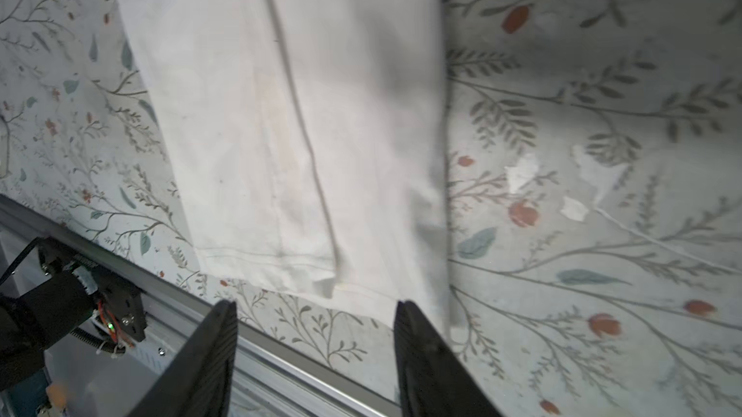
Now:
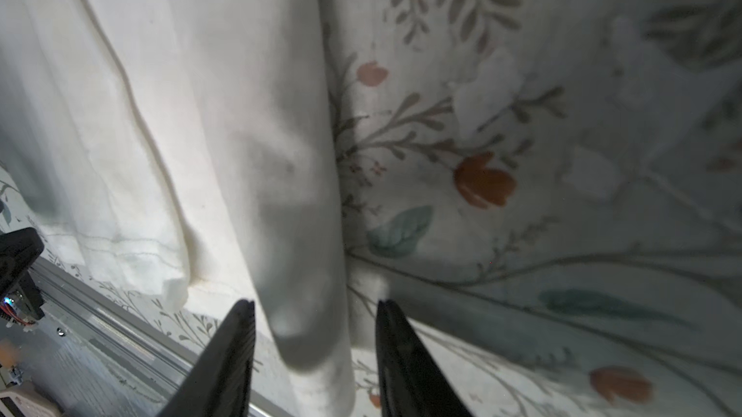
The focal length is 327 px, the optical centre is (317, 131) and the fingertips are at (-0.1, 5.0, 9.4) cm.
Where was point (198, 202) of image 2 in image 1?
[347, 228]
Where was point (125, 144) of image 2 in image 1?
[303, 192]
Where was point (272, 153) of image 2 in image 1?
[422, 197]
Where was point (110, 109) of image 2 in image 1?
[296, 172]
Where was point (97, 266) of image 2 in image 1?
[258, 275]
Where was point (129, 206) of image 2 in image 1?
[295, 232]
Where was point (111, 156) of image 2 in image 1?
[287, 199]
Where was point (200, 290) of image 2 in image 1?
[337, 289]
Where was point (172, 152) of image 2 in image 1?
[333, 197]
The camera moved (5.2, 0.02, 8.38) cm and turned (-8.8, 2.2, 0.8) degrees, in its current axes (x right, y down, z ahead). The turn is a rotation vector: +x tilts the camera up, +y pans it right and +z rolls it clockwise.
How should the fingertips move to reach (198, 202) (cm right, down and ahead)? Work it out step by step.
In image 1: (347, 228)
Lens distortion: small
With the camera's turn undone = (347, 228) rotated by (8.8, -2.2, -0.8) degrees = (335, 175)
Disparity in x = 335 − 198 = 137 px
Pixels from centre = 335 − 317 = 18 px
Depth = (focal length × move right − pixels from centre × move ahead) ÷ disparity = (327 × 5.2 − 18 × 8.38) ÷ 137 = (1700.4 − 150.84) ÷ 137 = 1549.56 ÷ 137 = 11.3 cm
Right of the camera ≈ -4.1 cm
Down from the camera ≈ 2.3 cm
Offset = (right, down, depth) − fingertips = (-4.1, 2.3, 11.3) − (-0.1, 5.0, 9.4) = (-4.0, -2.7, 1.9) cm
Would the fingertips close on that exact spot? no
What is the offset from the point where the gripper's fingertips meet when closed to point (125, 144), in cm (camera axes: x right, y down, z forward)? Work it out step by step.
In image 1: (303, 192)
Lens distortion: small
With the camera's turn undone = (303, 192) rotated by (8.8, -2.2, -0.8) degrees = (291, 141)
Disparity in x = 291 − 125 = 166 px
Pixels from centre = 291 − 317 = -26 px
Depth = (focal length × move right − pixels from centre × move ahead) ÷ disparity = (327 × 5.2 − (-26) × 8.38) ÷ 166 = (1700.4 − (-217.88)) ÷ 166 = 1918.28 ÷ 166 = 11.6 cm
Right of the camera = (x − centre x) × depth ÷ focal length = (125 − 317) × 11.6 ÷ 327 = -6.8 cm
Down from the camera = (y − centre y) × depth ÷ focal length = (144 − 131) × 11.6 ÷ 327 = 0.5 cm
Offset = (right, down, depth) − fingertips = (-6.8, 0.5, 11.6) − (-0.1, 5.0, 9.4) = (-6.7, -4.5, 2.2) cm
Would the fingertips close on that exact spot? no
